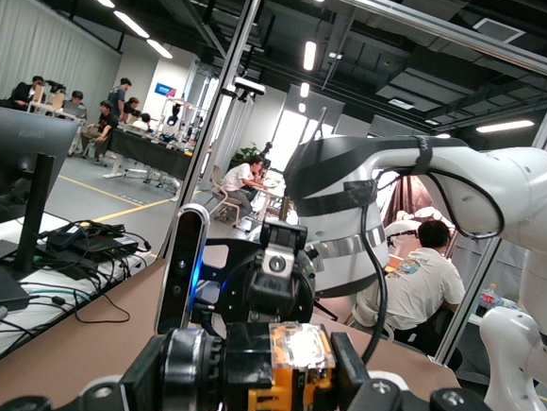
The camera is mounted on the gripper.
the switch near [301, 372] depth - 12.2 centimeters
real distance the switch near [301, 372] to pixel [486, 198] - 42.4 centimeters
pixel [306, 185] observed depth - 42.2 centimeters
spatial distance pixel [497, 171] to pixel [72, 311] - 94.9 centimeters
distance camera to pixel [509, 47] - 135.5 centimeters
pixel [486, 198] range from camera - 45.3 centimeters
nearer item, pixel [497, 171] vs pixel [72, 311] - pixel [497, 171]
